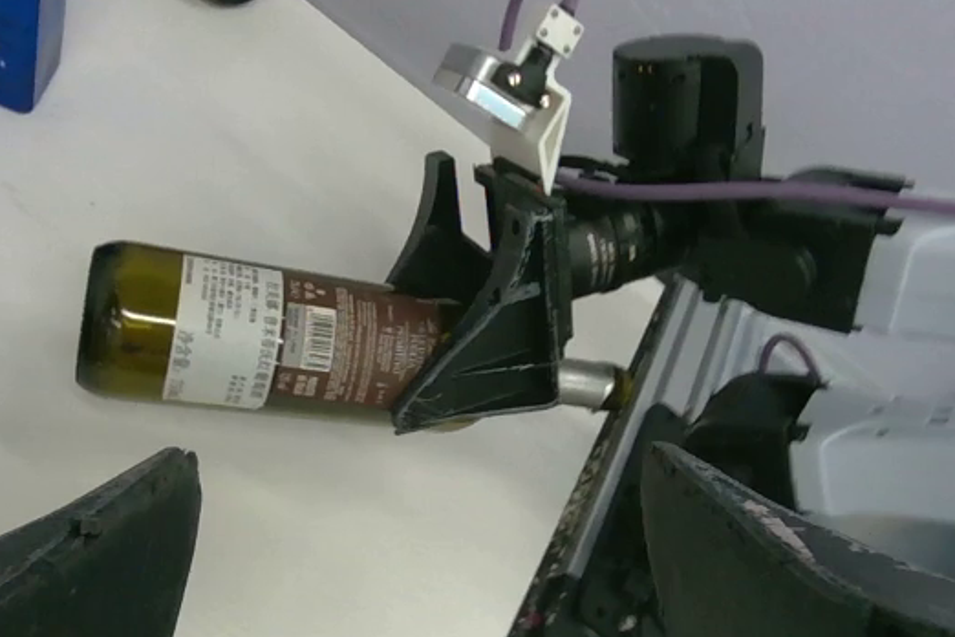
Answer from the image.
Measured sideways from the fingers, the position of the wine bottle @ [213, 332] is 8.9 cm left.
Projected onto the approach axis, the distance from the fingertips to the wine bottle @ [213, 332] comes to 14.5 cm.
